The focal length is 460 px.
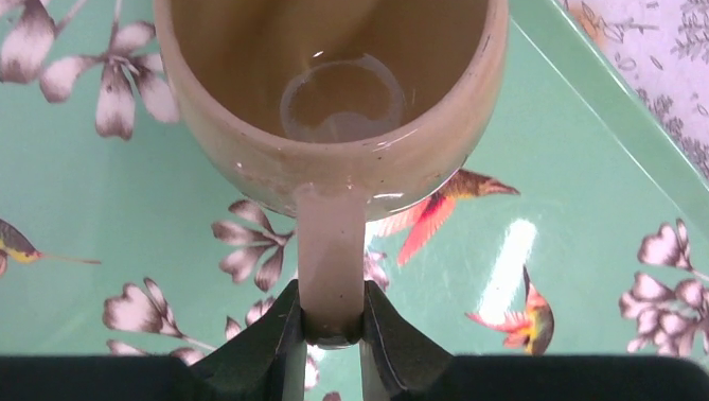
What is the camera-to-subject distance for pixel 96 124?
0.196m

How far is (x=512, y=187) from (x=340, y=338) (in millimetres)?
141

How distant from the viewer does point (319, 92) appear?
0.153m

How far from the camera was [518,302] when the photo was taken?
237 millimetres

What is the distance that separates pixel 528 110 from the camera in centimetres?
21.9

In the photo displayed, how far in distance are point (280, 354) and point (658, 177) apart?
0.228 meters

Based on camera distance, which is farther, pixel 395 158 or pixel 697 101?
pixel 697 101

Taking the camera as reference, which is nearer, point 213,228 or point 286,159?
point 286,159

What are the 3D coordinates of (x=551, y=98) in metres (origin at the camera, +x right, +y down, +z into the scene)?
(0.093, -0.048, 0.220)

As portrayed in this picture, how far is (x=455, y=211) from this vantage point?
22.3cm

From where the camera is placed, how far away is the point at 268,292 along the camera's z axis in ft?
0.718

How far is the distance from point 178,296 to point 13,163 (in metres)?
0.092

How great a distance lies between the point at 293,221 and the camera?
0.700 feet

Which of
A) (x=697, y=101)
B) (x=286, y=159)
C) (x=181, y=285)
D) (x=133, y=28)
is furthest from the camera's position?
(x=697, y=101)

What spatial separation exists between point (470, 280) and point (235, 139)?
170mm

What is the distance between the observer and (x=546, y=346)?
24.4 cm

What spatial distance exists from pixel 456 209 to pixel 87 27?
0.593 feet

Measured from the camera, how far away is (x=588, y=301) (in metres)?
0.243

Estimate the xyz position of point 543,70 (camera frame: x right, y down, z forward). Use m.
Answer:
(0.088, -0.060, 0.217)

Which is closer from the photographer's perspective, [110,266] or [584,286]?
[110,266]

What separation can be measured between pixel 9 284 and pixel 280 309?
17.0 centimetres

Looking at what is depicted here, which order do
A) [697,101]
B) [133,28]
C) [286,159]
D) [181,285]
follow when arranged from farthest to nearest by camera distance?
[697,101] → [181,285] → [133,28] → [286,159]

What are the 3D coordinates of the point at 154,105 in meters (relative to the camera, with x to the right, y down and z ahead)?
(-0.087, -0.041, 0.197)
